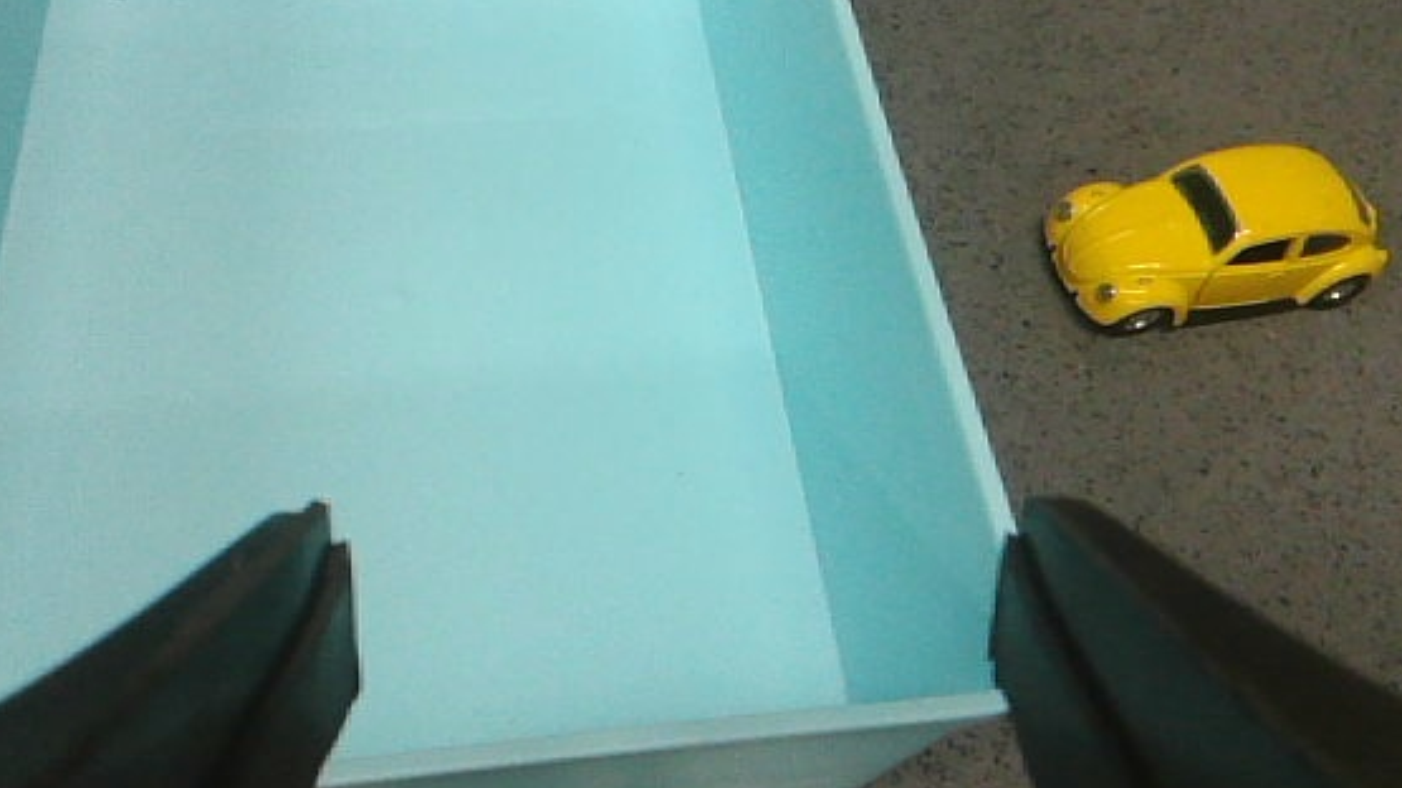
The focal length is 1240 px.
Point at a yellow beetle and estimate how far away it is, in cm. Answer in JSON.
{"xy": [1249, 223], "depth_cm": 35.6}
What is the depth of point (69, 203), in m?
0.363
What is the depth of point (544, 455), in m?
0.333
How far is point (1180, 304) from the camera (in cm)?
36.4
